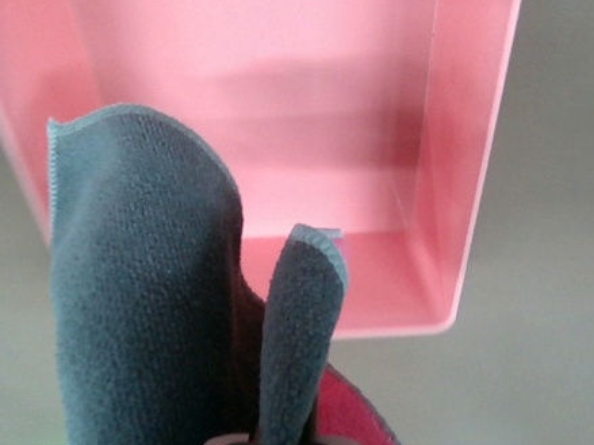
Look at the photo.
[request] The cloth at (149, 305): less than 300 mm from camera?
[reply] yes
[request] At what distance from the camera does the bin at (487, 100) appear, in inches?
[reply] 9.9 in
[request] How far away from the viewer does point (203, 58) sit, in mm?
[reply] 335 mm
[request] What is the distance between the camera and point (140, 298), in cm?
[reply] 15.3 cm
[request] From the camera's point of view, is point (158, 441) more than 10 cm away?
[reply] yes
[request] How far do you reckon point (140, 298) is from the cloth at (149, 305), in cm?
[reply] 0.3 cm
